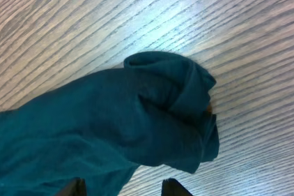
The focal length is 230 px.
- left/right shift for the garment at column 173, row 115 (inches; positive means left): -2
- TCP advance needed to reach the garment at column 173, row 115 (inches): 5
